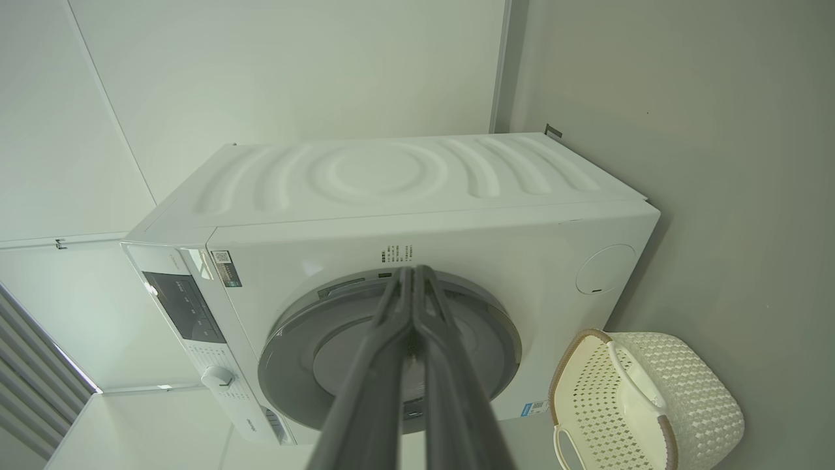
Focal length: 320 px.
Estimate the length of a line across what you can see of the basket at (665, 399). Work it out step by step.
Actual span ~ 30.0 cm
Edge pixels: (550, 399), (734, 399)
Apparent span = 734 - 550 = 184 px
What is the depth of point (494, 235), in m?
0.47
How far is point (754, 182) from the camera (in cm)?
39.0
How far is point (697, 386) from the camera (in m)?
0.43
